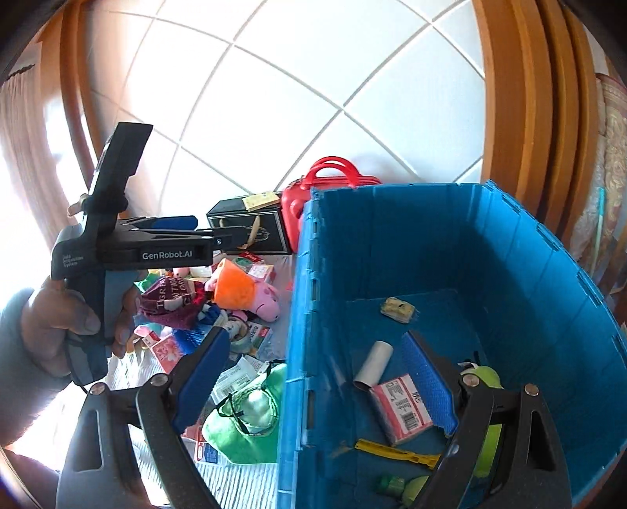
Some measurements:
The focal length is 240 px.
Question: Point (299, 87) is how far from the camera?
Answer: 55.6 cm.

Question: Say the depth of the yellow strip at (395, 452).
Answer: 31.1 cm.

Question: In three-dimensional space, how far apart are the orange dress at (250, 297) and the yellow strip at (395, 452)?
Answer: 45.1 cm.

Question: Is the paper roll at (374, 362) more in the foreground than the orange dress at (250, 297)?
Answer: Yes.

